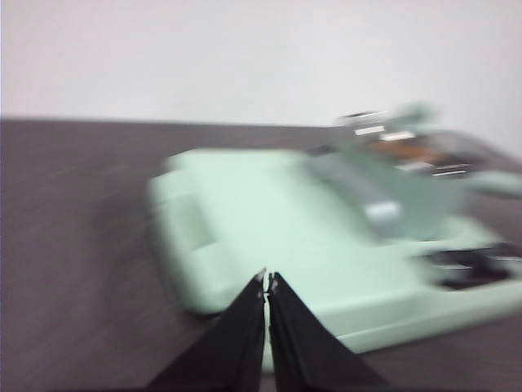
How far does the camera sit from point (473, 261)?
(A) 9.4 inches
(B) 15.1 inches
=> B
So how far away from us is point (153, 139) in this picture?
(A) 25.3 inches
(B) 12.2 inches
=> A
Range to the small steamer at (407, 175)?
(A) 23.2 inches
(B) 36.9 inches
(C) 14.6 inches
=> C
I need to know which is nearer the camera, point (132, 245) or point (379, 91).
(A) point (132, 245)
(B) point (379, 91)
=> A
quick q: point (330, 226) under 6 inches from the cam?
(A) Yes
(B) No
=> B
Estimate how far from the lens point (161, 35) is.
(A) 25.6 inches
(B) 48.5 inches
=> A
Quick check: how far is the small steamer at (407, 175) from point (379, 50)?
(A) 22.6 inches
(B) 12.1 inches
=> A
